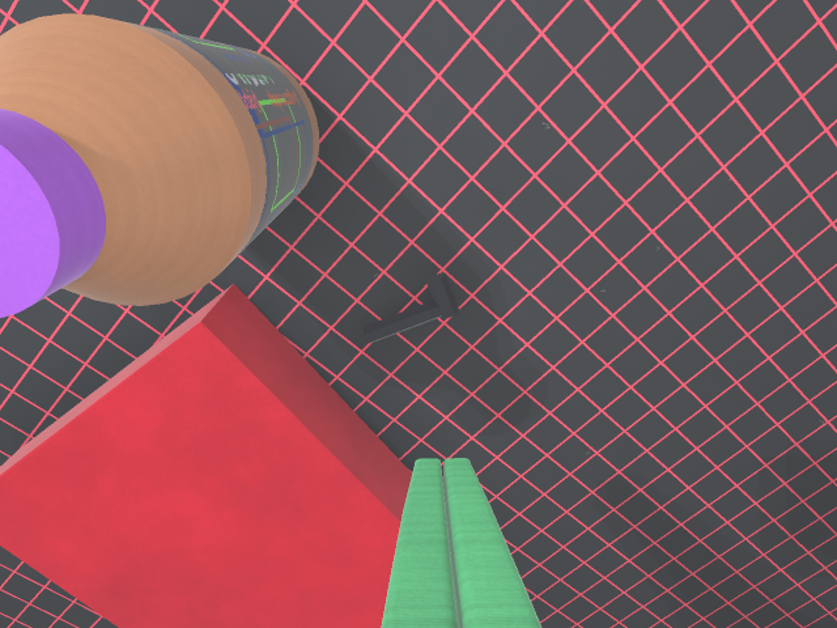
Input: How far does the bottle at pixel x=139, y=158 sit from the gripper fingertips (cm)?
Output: 9.4 centimetres
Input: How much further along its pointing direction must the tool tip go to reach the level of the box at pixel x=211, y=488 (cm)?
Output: 7.8 centimetres
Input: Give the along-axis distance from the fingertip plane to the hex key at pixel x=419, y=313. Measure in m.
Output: 0.110 metres
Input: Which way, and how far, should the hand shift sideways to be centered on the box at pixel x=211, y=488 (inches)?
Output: 3.6 inches left
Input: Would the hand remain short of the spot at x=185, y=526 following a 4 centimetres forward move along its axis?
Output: yes
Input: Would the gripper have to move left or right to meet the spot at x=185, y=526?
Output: left
